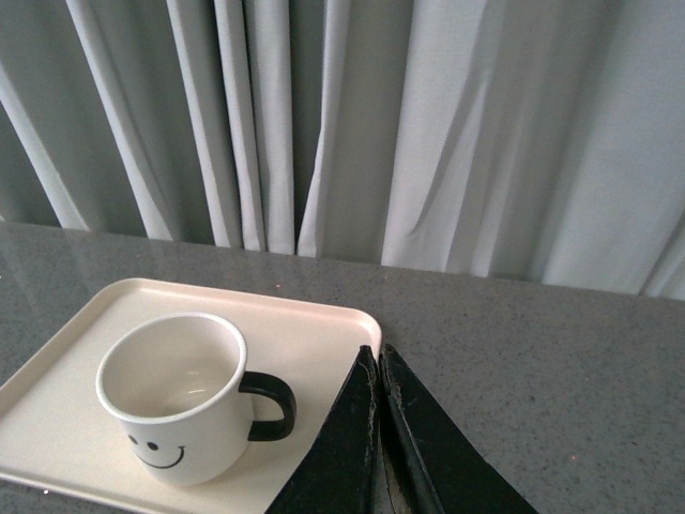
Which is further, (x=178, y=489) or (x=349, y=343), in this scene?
(x=349, y=343)

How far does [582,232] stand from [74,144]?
0.612m

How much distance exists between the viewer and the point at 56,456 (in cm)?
31.5

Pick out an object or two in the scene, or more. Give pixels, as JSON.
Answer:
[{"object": "handle", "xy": [273, 405]}]

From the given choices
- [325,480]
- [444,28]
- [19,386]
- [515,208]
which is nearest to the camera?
[325,480]

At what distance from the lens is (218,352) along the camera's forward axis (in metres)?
0.324

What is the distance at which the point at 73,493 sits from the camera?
28.8 centimetres

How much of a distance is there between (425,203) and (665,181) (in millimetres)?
216

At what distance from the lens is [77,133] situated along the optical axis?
0.534 m

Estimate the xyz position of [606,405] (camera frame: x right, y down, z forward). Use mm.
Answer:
(222, 121, 356)

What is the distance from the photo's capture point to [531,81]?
0.372 metres

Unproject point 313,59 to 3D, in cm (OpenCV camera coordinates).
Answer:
(-2.9, -19.7, 41.2)

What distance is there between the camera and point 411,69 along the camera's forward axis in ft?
1.251

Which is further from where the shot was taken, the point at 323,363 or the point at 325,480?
the point at 323,363

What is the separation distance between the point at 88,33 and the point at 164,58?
0.072m

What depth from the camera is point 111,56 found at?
0.435m

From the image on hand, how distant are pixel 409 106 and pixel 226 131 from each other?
8.04 inches

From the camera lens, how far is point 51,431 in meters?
0.333
